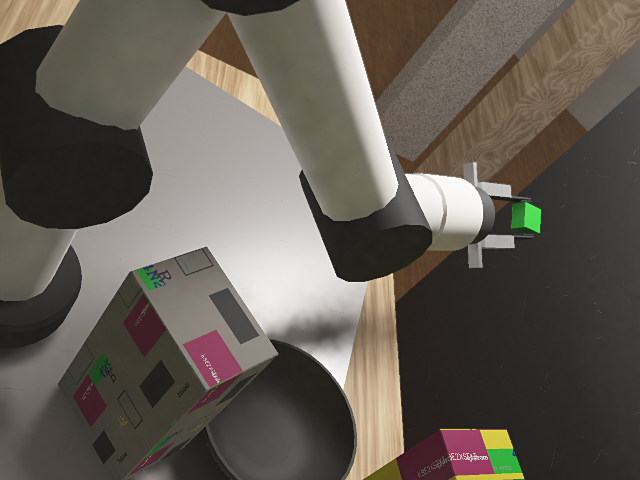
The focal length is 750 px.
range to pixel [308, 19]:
43.0 cm
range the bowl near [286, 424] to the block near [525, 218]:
36.0 cm
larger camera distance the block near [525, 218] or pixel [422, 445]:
the block near [525, 218]
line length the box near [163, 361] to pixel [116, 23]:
21.4 cm
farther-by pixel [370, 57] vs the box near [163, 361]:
263.0 cm
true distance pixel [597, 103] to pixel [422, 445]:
358.5 cm
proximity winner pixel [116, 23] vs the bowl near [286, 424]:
pixel [116, 23]
